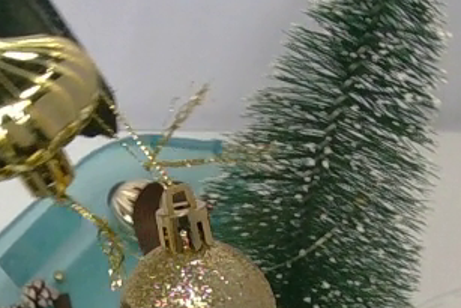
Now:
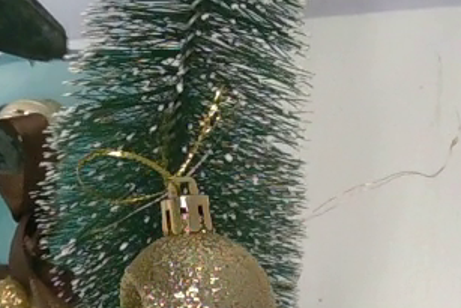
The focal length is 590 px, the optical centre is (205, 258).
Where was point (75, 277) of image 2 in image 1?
out of view
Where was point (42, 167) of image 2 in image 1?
hidden
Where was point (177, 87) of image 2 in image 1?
[315, 169]
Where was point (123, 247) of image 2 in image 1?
hidden
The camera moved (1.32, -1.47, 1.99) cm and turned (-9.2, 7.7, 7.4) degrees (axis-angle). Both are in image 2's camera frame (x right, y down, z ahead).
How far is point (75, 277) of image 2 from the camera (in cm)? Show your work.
Same point in image 1: out of view, so can't triangulate
Depth by eye ~ 19.4 cm
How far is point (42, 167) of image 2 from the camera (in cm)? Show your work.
Same point in image 1: hidden, so can't triangulate
Depth by eye ~ 22.0 cm
